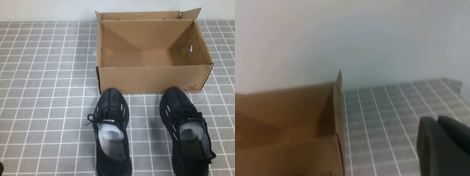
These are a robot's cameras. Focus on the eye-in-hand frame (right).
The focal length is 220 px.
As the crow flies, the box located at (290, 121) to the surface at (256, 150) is two hundred thirty-five millimetres.
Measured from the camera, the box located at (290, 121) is six hundred seventeen millimetres away.
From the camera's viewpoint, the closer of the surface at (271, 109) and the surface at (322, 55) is the surface at (271, 109).
